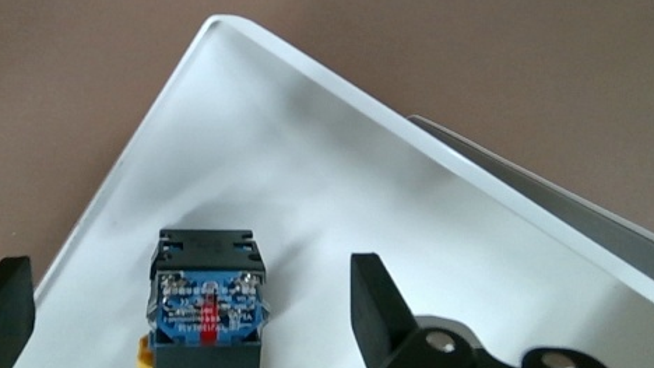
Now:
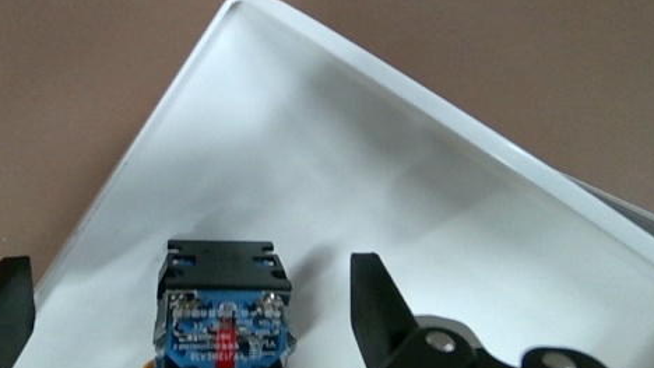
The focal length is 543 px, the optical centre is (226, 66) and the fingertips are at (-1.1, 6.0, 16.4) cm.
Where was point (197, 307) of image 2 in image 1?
[183, 285]
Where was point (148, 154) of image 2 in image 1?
[141, 154]
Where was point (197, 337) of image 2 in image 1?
[184, 312]
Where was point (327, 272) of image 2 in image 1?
[301, 256]
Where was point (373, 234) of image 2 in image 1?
[346, 226]
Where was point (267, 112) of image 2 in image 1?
[248, 117]
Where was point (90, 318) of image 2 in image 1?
[92, 299]
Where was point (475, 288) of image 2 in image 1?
[432, 269]
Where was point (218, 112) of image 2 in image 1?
[203, 117]
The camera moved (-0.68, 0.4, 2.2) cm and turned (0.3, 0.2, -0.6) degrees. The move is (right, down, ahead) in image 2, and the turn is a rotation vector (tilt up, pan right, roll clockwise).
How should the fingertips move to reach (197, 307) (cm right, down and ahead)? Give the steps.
In image 1: (183, 285)
Lens distortion: small
Without the rotation = (183, 285) rotated by (-0.3, -0.2, 0.6) degrees = (179, 288)
Shift in y = 288 - 307 = -19 px
Pixels from centre = 288 - 66 = 222 px
Depth = (focal length * move down - pixels from centre * move ahead) / shift = (543 * 0.4 - 222 * 2.2) / (-19) = (217.2 - 488.4) / (-19) = -271.2 / (-19) = 14.3 cm
Right of the camera = (x - centre x) * depth / focal length = (197 - 226) * 14.3 / 543 = -0.8 cm
Down from the camera = (y - centre y) * depth / focal length = (307 - 66) * 14.3 / 543 = 6.3 cm
Offset = (right, down, depth) - fingertips = (-0.8, 6.3, 14.3) - (-1.1, 6.0, 16.4) = (0.3, 0.3, -2.1) cm
Between the fingers? yes
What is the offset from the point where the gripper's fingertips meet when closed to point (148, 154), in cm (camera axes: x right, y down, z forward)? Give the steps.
In image 1: (141, 154)
Lens distortion: small
Without the rotation = (141, 154) rotated by (-0.3, -0.2, 0.6) degrees = (138, 156)
Shift in x = 138 - 148 = -10 px
Pixels from centre = 138 - 226 = -88 px
Depth = (focal length * move right - pixels from centre * move ahead) / shift = (543 * (-0.68) - (-88) * 2.2) / (-10) = (-369.24 - (-193.6)) / (-10) = -175.64 / (-10) = 17.6 cm
Right of the camera = (x - centre x) * depth / focal length = (148 - 226) * 17.6 / 543 = -2.5 cm
Down from the camera = (y - centre y) * depth / focal length = (154 - 66) * 17.6 / 543 = 2.9 cm
Offset = (right, down, depth) - fingertips = (-2.5, 2.9, 17.6) - (-1.1, 6.0, 16.4) = (-1.4, -3.1, 1.2) cm
Between the fingers? no
